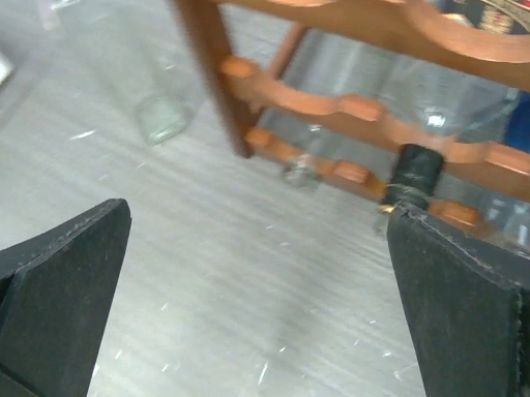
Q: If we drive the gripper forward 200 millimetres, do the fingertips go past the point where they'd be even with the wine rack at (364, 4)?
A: yes
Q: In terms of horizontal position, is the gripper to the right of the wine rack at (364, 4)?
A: no
